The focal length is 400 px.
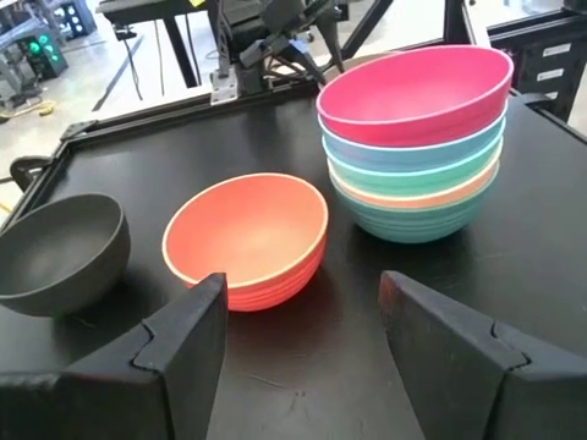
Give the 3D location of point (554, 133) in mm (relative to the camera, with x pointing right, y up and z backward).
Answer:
(313, 103, -491)

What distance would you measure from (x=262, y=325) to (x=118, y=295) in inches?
6.85

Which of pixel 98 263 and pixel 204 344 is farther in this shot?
pixel 98 263

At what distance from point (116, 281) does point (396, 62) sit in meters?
0.35

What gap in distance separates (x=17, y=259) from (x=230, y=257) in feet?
0.76

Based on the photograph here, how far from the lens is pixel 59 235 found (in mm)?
436

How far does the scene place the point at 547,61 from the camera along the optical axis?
74.8 centimetres

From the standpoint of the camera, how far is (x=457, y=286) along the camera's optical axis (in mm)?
351

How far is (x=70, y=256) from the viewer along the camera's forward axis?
1.422ft

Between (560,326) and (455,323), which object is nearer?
(455,323)

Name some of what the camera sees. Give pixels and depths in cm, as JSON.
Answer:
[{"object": "red bowl", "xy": [248, 238], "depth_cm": 41.2}, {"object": "stacked bowls", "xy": [420, 141], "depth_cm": 28.8}, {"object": "black bowl", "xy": [60, 256], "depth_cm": 43.1}]

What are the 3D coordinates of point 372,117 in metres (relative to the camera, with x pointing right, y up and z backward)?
(0.079, 0.103, -0.407)

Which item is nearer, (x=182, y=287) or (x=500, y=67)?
(x=500, y=67)

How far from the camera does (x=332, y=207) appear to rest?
0.47 m

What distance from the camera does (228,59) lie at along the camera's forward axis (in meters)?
0.68

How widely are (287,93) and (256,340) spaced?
1.652 feet

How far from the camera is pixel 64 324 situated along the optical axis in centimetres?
39.8

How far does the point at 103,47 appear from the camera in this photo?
495.4 centimetres
